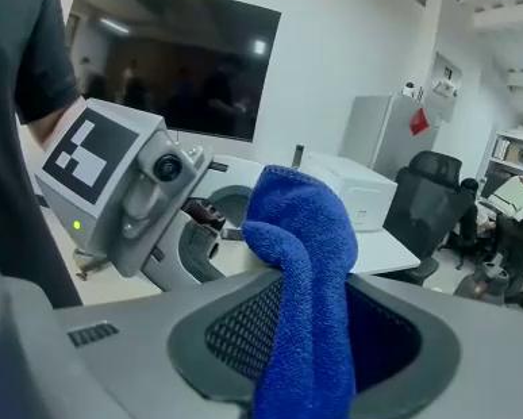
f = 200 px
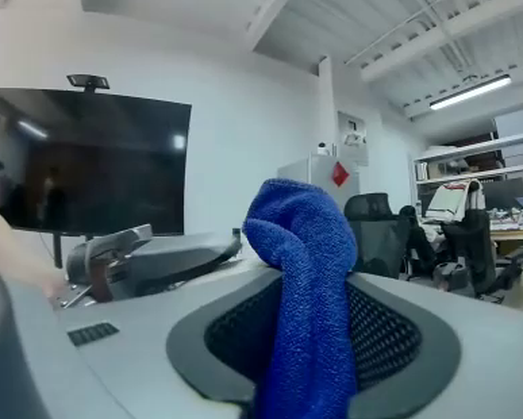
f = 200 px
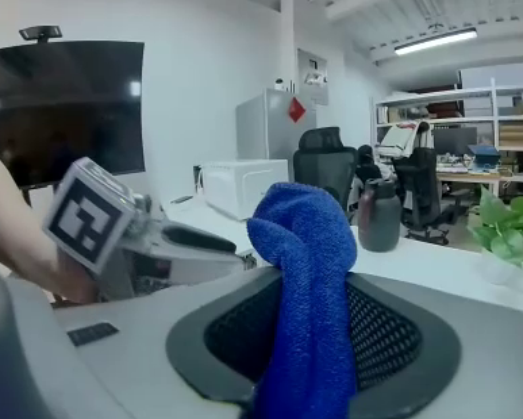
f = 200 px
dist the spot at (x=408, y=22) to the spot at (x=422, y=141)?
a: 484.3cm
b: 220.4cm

b

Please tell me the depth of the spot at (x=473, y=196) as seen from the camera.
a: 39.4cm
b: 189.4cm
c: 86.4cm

b

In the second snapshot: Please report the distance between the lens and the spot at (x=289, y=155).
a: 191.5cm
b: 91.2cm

a

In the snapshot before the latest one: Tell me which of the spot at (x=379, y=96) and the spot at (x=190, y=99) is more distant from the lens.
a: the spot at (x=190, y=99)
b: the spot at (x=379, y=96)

b

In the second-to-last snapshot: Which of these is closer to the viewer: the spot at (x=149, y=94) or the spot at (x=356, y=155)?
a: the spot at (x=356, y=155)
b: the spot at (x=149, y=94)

b

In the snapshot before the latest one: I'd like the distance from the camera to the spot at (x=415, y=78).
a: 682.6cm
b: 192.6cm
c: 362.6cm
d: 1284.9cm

b

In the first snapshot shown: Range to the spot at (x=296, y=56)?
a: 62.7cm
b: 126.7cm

b

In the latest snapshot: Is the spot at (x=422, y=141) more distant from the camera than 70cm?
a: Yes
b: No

a

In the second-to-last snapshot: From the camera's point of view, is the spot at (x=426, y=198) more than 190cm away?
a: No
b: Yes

b

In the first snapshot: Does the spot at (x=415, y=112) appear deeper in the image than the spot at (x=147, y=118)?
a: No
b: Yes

b

